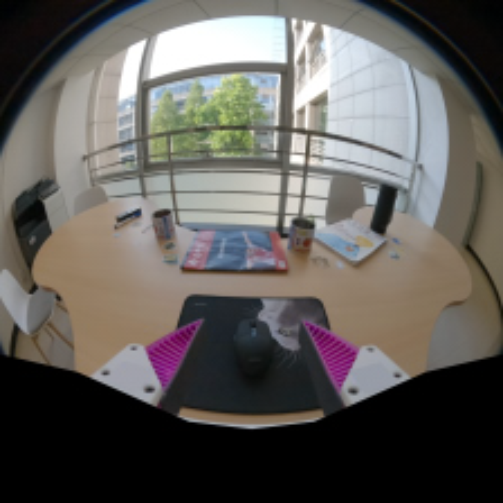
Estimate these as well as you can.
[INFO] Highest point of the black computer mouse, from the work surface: 4.1 cm
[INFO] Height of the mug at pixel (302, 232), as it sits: 9.0 cm
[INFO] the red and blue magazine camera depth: 56.3 cm
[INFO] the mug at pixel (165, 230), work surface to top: 8.4 cm
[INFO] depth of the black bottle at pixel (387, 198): 62.4 cm
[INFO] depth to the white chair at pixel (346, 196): 135.0 cm
